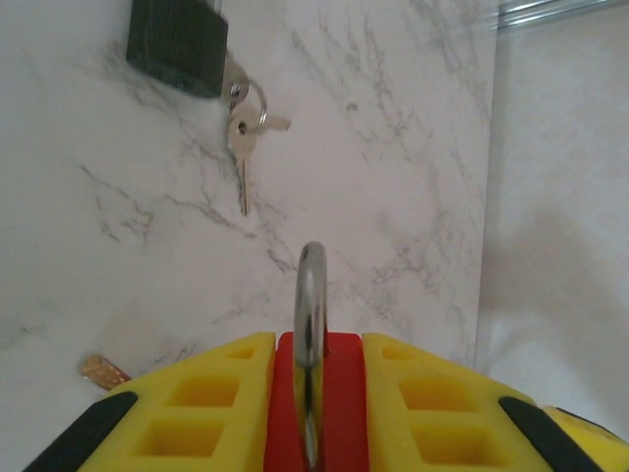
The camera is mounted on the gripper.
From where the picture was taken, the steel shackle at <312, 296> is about 0.06 m away.
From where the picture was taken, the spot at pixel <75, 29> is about 0.10 m away.
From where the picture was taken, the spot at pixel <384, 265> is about 0.28 m away.
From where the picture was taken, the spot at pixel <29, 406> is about 0.10 m away.
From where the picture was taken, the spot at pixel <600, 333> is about 0.52 m away.
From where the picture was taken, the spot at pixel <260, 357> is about 0.08 m away.
